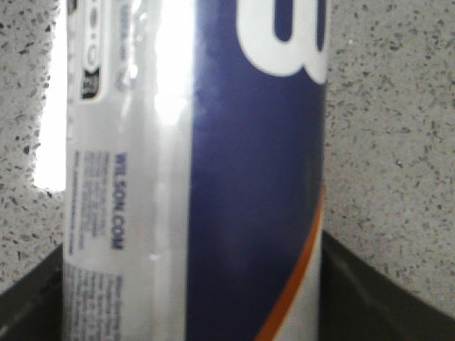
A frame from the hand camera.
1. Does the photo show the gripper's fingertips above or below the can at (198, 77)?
below
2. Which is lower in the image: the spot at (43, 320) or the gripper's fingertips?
the spot at (43, 320)
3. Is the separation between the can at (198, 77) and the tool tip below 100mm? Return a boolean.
true
